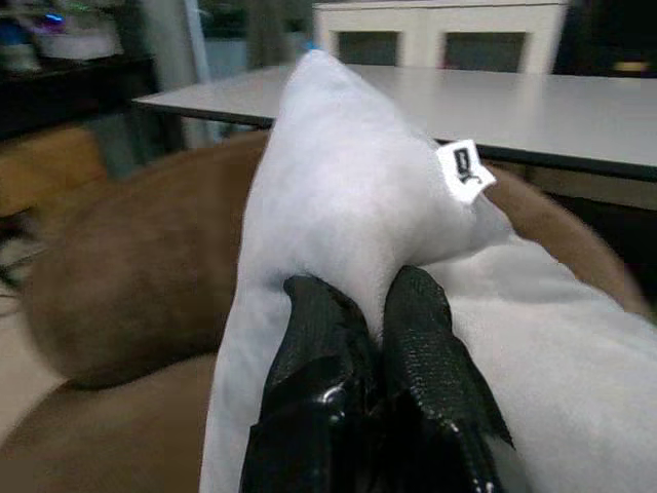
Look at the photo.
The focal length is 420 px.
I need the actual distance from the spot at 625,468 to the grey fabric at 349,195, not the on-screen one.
About 7.0 centimetres.
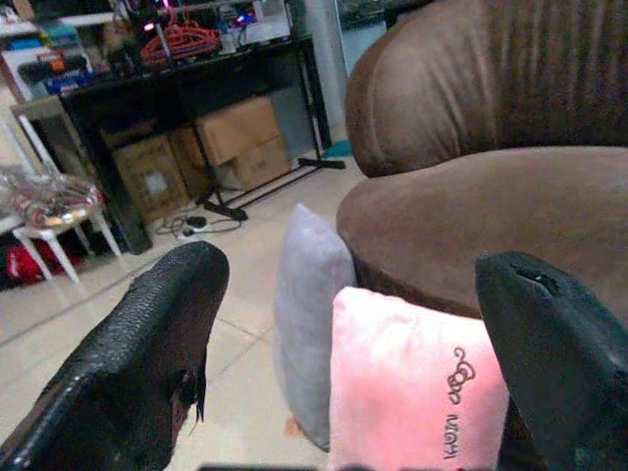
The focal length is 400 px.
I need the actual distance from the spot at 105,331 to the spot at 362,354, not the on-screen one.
About 49.7 centimetres.
